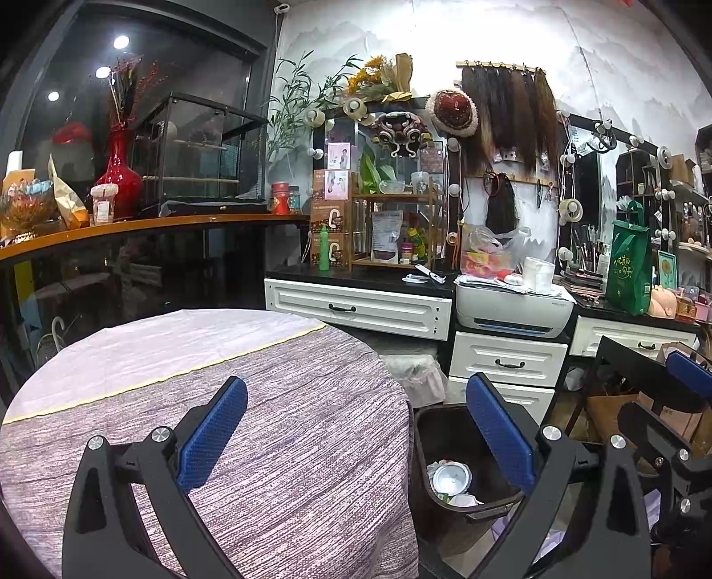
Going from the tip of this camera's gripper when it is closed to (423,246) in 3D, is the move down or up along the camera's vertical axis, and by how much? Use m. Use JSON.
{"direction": "up", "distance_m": 0.242}

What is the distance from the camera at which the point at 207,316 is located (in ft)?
2.044

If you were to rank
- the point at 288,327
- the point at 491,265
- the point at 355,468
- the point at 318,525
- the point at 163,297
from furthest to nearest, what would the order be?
the point at 163,297 > the point at 491,265 > the point at 288,327 > the point at 355,468 > the point at 318,525

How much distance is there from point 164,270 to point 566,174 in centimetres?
199.9

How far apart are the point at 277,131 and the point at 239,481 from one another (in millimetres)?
1525

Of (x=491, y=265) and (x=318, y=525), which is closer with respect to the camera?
(x=318, y=525)

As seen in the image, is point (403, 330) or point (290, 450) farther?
point (403, 330)

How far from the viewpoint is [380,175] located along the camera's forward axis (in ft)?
3.487

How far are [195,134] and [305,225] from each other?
2.294ft

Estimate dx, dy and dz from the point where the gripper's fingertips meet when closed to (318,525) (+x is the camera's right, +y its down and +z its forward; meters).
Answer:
(-0.030, 0.143, 0.029)

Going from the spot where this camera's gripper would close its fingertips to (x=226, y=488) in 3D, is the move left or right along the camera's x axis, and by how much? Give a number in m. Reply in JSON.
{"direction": "left", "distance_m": 0.117}

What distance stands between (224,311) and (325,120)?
40.62 inches

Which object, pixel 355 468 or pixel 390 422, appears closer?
pixel 355 468

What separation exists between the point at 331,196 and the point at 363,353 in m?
0.862

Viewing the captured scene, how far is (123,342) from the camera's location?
430 millimetres

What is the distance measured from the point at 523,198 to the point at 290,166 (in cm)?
111.9

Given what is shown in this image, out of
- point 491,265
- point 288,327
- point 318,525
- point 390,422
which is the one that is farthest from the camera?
point 491,265

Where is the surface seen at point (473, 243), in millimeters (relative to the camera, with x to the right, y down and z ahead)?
(361, -170, 786)

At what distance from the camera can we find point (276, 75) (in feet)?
3.694

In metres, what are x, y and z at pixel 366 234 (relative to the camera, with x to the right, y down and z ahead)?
(0.044, -0.276, 1.149)

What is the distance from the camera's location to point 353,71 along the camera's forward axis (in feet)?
3.238

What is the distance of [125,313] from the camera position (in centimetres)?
104.6

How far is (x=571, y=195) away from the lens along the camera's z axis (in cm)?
78.8

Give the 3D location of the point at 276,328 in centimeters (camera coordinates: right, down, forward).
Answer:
(-17.1, 6.2, 56.7)

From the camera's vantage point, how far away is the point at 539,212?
91.7 cm

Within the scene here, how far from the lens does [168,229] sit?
67.9 centimetres

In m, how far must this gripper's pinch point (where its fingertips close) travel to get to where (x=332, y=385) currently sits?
0.253
